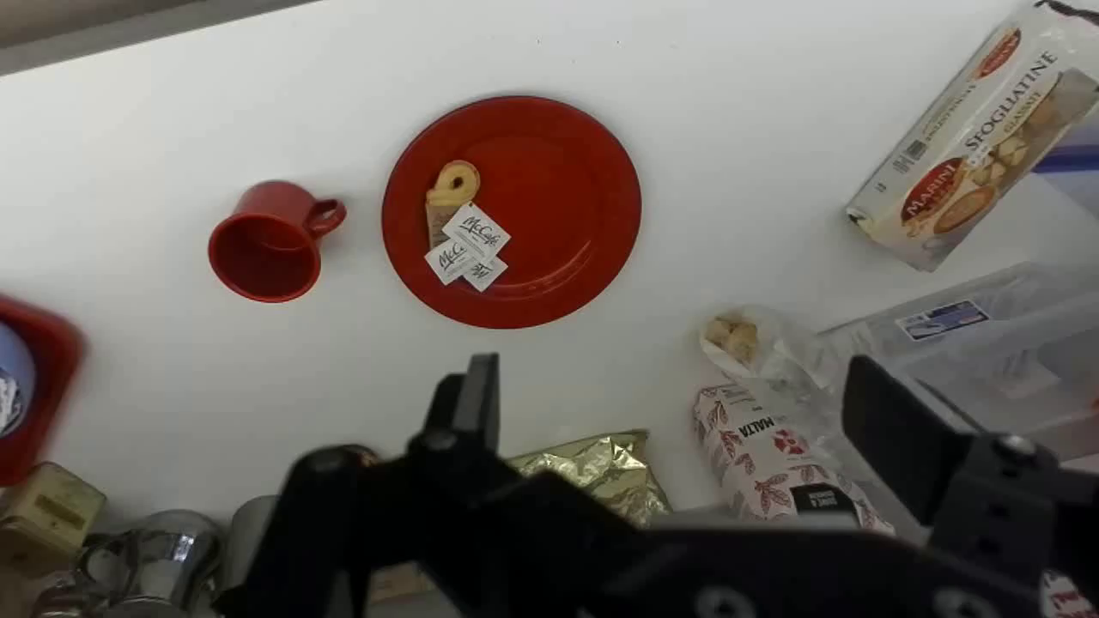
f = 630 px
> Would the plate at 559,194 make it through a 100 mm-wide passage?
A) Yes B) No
B
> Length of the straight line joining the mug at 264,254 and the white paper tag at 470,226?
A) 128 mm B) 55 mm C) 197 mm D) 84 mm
C
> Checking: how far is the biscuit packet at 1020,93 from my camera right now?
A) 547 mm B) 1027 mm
A
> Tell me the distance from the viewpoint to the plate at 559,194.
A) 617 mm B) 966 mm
A
